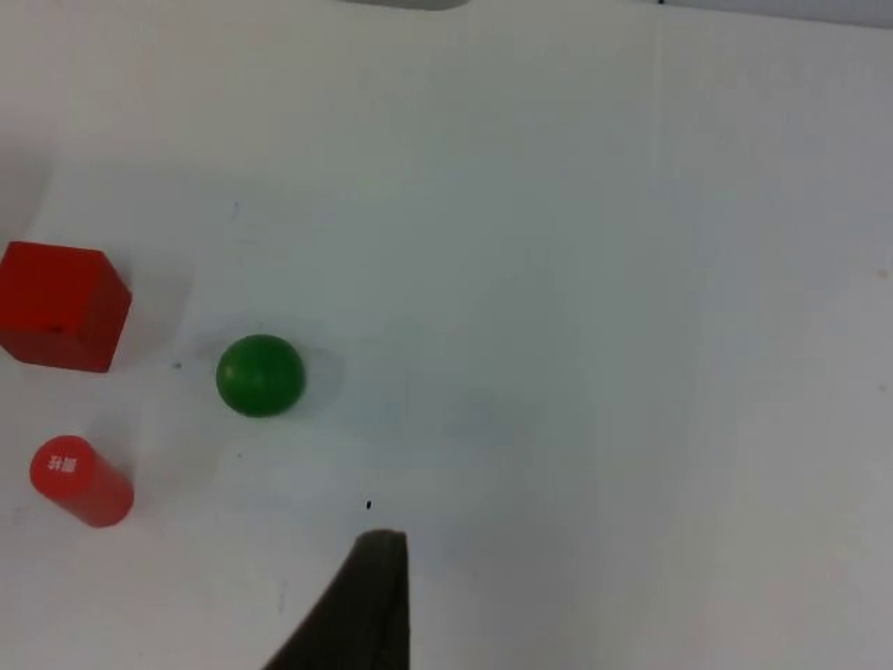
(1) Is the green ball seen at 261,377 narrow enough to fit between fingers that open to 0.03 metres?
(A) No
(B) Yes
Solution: (A)
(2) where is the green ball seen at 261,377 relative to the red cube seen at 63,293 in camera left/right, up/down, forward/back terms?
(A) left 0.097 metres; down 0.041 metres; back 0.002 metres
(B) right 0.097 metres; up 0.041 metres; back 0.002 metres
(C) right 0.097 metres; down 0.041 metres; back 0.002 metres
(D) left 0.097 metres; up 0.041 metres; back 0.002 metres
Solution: (C)
